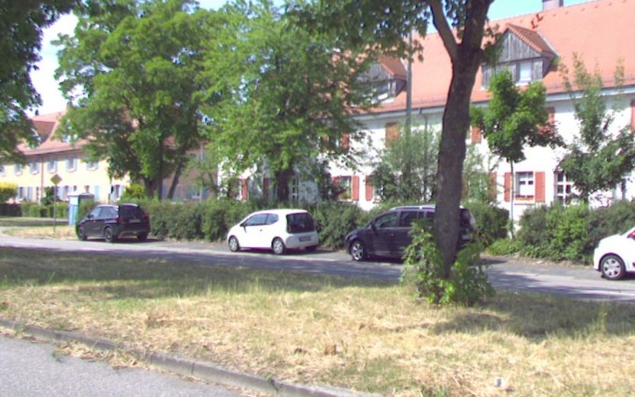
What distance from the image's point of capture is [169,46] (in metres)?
39.7

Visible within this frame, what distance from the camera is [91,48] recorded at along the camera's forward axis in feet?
138

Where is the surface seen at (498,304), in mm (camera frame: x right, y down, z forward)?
(2243, 1268, 9325)

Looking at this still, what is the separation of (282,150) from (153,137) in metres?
17.9

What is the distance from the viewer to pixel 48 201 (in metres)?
73.9

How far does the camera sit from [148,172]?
3768 cm

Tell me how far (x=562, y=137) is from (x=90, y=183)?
55671mm

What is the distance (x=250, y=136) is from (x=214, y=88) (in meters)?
7.95

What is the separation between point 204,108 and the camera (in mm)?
35840

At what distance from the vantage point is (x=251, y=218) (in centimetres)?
2696

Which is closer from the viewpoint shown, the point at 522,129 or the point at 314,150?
the point at 522,129

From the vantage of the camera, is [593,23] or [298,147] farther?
[593,23]

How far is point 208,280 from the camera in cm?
1276

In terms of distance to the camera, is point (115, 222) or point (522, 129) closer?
point (522, 129)

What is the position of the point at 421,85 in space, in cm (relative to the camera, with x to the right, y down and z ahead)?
(571, -598, 4119)

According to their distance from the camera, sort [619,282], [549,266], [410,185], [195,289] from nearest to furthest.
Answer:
[195,289], [619,282], [549,266], [410,185]

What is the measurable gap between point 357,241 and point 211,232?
35.5ft

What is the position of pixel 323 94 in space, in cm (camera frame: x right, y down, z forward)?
(27, -394, 2966)

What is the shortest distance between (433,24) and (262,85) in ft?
66.6

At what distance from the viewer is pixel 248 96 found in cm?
2894

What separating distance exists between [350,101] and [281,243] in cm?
707

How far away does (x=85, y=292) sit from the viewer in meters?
11.3

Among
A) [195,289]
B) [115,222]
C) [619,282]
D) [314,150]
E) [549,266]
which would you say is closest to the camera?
[195,289]
